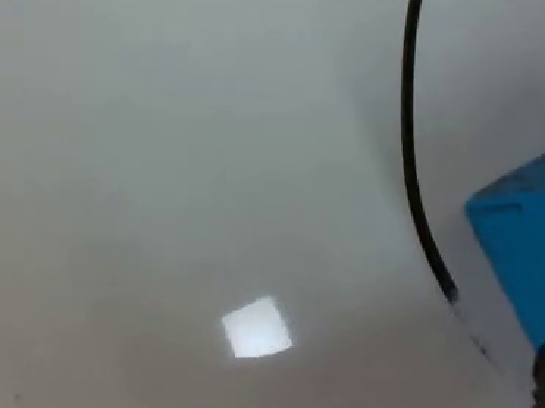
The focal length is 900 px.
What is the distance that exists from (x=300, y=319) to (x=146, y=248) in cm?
2.7

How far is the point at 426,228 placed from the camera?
0.15 meters

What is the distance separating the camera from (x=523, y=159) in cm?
15.5

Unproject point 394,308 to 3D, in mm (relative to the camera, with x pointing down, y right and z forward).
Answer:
(17, 20, 147)

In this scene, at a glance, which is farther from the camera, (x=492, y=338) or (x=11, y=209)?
(x=492, y=338)

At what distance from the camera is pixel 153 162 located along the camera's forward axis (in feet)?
0.45

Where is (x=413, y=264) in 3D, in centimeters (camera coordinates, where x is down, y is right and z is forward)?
(1.0, 2.3, 14.9)

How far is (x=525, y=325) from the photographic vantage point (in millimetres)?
146

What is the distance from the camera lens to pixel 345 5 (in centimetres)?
14.9

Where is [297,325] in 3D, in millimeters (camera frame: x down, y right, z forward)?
(19, 4, 142)

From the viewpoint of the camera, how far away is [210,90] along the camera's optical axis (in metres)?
0.14

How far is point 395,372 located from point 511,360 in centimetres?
2.1

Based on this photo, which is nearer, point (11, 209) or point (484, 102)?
point (11, 209)

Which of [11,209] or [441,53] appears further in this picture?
[441,53]

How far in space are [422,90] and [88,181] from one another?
5.8 centimetres

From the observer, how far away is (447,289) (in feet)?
0.49

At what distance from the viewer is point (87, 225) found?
0.13 meters

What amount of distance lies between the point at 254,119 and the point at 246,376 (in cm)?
4.0

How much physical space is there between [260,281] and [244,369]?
14 mm

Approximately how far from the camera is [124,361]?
0.441 ft

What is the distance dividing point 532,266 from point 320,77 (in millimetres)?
44
